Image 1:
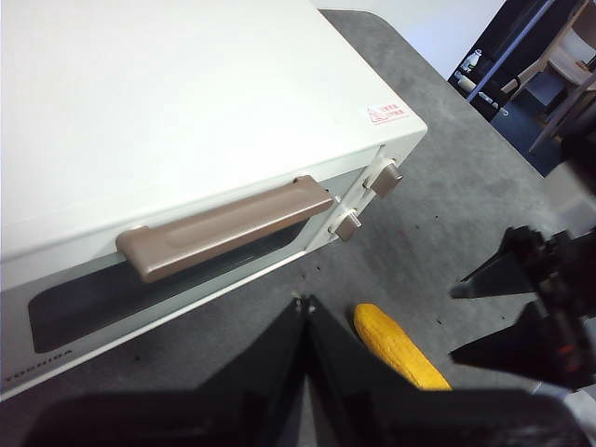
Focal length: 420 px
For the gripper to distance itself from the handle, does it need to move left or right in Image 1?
right
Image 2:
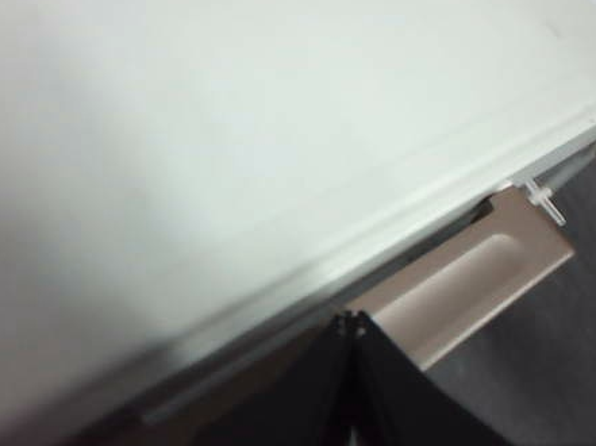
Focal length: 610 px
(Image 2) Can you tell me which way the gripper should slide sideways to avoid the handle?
left
